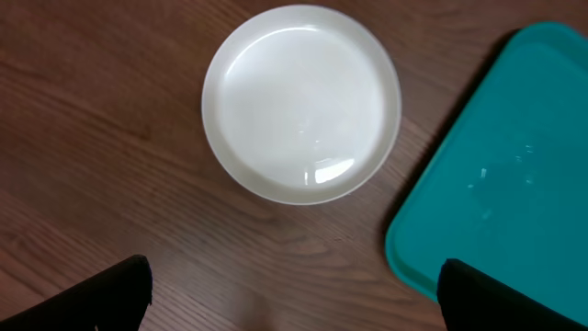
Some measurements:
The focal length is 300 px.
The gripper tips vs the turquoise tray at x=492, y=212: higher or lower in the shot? Lower
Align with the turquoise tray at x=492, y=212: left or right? Right
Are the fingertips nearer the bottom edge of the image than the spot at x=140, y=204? Yes
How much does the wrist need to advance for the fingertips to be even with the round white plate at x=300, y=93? Roughly 22.6 cm
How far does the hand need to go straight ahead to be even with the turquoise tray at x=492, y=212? Roughly 19.2 cm
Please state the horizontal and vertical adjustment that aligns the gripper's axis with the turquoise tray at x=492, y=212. 21.2 cm right, 11.2 cm down
